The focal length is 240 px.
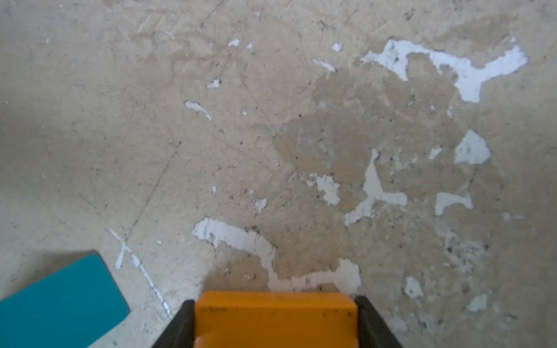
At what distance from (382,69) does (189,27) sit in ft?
0.292

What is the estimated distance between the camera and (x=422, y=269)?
0.336ft

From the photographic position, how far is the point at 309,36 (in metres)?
0.111

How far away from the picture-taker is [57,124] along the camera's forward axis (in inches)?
4.21

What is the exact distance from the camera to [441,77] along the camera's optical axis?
0.361 ft

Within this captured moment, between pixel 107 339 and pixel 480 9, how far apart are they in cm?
21.0

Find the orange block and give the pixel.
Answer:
(275, 344)

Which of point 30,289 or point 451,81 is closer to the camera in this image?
point 30,289

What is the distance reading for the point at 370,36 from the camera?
0.112 m

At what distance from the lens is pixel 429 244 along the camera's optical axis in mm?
103

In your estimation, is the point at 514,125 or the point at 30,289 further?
the point at 514,125

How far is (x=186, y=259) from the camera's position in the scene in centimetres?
10.2

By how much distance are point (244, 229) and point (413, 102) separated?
89 mm

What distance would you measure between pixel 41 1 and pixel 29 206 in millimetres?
90

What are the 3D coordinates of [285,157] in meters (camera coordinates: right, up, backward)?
(0.003, 0.007, -0.106)

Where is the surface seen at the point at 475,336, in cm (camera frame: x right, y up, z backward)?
(7.9, -6.1, -10.0)

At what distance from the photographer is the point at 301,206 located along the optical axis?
0.343 ft

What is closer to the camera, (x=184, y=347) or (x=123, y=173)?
(x=184, y=347)
